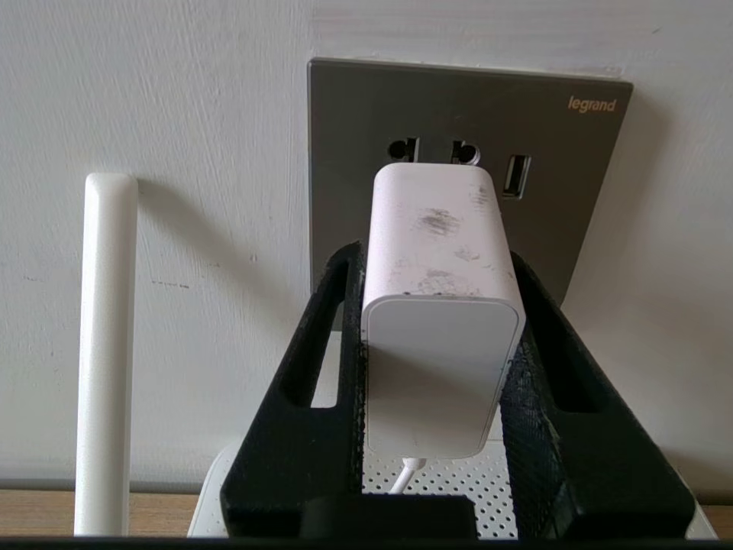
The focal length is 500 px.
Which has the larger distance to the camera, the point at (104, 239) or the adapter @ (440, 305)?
The point at (104, 239) is further.
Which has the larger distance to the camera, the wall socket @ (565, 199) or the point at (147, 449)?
The point at (147, 449) is further.
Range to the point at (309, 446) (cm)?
The depth is 7.3 cm.
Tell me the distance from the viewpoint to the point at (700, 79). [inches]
Looks like 5.4 in.
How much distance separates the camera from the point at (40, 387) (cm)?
Approximately 20.3 cm.
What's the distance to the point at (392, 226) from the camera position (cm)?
It's about 10.7 cm away.
